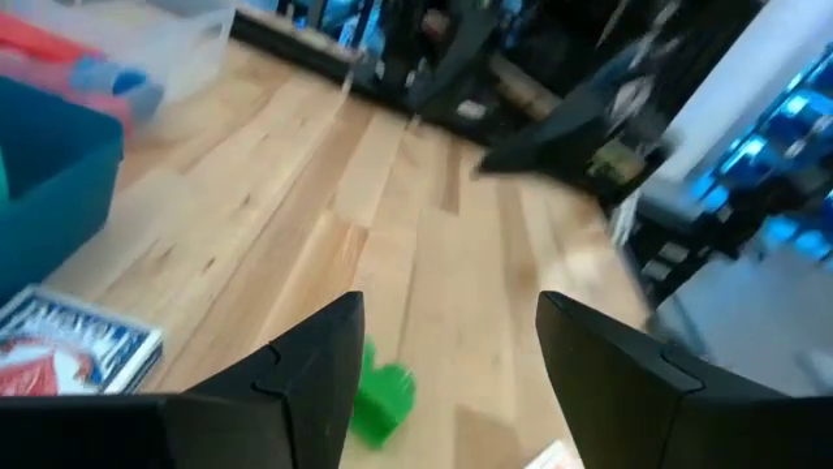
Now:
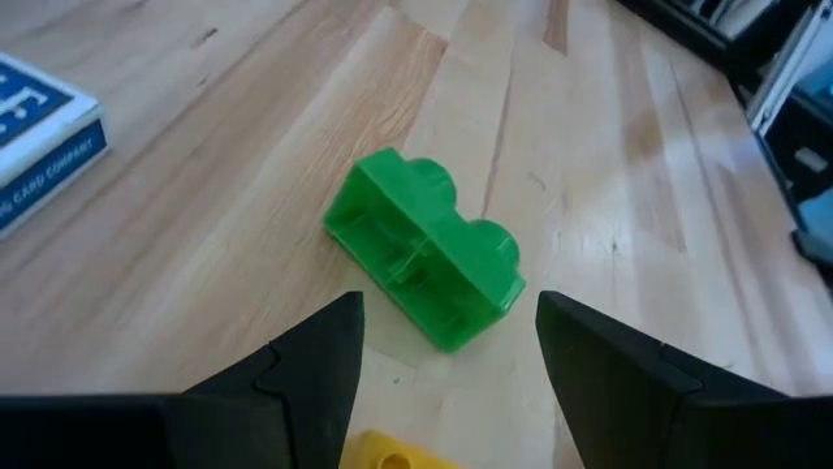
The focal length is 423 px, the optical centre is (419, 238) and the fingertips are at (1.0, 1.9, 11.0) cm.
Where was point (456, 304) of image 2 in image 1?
[380, 420]
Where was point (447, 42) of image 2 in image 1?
[368, 229]
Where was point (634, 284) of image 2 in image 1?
[513, 389]
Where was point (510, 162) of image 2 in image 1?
[418, 311]
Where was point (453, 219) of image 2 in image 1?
[370, 371]
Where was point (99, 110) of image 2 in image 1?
[162, 336]
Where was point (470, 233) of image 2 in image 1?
[383, 376]
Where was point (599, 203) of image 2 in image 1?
[485, 330]
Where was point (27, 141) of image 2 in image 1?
[130, 365]
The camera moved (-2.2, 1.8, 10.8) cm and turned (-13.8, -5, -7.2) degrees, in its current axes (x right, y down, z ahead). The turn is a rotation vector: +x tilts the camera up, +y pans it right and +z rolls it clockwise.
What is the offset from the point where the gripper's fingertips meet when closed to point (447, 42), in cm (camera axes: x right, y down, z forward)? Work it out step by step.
Match in image 1: (368, 229)
Lens distortion: small
With the camera's turn undone = (368, 229) rotated by (13.8, 5, 7.2) degrees = (412, 121)
Disparity in y = 121 - 42 = 79 px
Pixels from centre = 121 - 238 = -117 px
Depth = (focal length · move down - pixels from centre · move ahead) / disparity = (423 · 1.8 - (-117) · 10.8) / 79 = (761.4 - (-1263.6)) / 79 = 2025 / 79 = 25.6 cm
Right of the camera = (x - centre x) · depth / focal length = (447 - 419) · 25.6 / 423 = 1.7 cm
Down from the camera = (y - centre y) · depth / focal length = (42 - 238) · 25.6 / 423 = -11.9 cm
Offset = (right, down, depth) - fingertips = (1.7, -11.9, 25.6) - (1.0, 1.9, 11.0) = (0.7, -13.8, 14.6) cm
Is that point where the fingertips would close? no
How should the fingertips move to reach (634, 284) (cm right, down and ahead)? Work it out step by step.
Match in image 1: (513, 389)
Lens distortion: small
With the camera's turn undone = (513, 389) rotated by (13.8, 5, 7.2) degrees = (533, 296)
Disparity in x = 533 - 634 = -101 px
Pixels from centre = 533 - 419 = 114 px
Depth = (focal length · move right - pixels from centre · move ahead) / disparity = (423 · (-2.2) - 114 · 10.8) / (-101) = (-930.6 - 1231.2) / (-101) = -2161.8 / (-101) = 21.4 cm
Right of the camera = (x - centre x) · depth / focal length = (634 - 419) · 21.4 / 423 = 10.9 cm
Down from the camera = (y - centre y) · depth / focal length = (284 - 238) · 21.4 / 423 = 2.3 cm
Offset = (right, down, depth) - fingertips = (10.9, 2.3, 21.4) - (1.0, 1.9, 11.0) = (9.9, 0.4, 10.4) cm
Is that point where the fingertips would close? no
